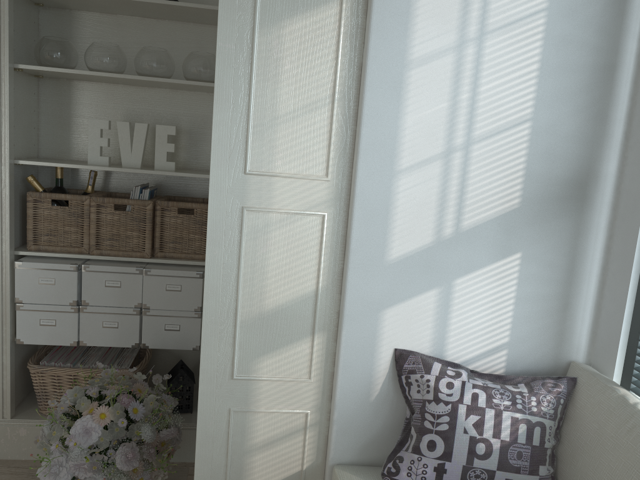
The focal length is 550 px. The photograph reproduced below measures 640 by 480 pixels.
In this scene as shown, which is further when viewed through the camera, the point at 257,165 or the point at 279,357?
the point at 279,357

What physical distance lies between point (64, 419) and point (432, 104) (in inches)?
66.7

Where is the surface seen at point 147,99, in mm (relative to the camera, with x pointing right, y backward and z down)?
(-859, -2765, -703)

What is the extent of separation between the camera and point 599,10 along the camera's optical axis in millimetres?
1549

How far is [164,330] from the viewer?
2557 millimetres

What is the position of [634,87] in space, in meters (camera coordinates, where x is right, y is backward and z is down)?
(0.91, -1.60, -0.44)

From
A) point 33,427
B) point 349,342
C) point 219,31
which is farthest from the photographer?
point 33,427

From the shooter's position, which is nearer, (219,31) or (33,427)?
(219,31)

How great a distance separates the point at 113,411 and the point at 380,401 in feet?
3.32

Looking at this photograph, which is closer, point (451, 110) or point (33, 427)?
point (451, 110)

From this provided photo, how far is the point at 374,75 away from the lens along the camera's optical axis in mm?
1510

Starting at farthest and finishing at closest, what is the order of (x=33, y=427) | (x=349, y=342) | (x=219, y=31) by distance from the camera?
1. (x=33, y=427)
2. (x=349, y=342)
3. (x=219, y=31)

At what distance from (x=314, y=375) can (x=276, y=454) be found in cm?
28

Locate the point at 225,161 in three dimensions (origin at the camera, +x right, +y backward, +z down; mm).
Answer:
(-261, -1539, -218)

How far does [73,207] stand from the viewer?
2527 millimetres

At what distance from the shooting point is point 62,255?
252cm

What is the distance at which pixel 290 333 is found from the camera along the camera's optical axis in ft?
5.40

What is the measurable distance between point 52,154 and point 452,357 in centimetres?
219

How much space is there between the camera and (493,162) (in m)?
1.59

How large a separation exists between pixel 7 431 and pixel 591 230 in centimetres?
260

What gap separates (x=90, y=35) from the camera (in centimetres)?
269

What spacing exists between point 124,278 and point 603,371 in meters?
1.94

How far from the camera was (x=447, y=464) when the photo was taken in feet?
4.92
